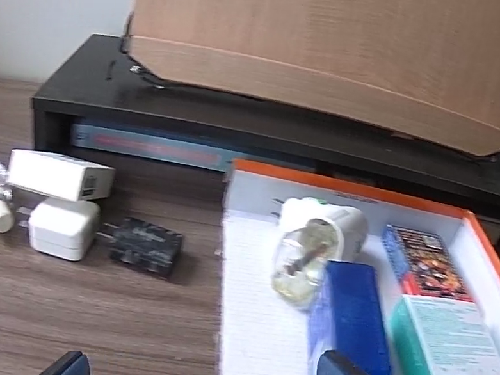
If the photo were rotated 360 degrees, which side would the red patterned box @ (431, 261) end up on, right or left?
A. right
B. left
A.
To line the black adapter up horizontally with the white travel plug in the image, which way should it not slide, left or right?
A. left
B. right
A.
Scanning this image left to right, as in English, would you reach the red patterned box @ (431, 261) after or before the centre?
A. after
B. before
A.
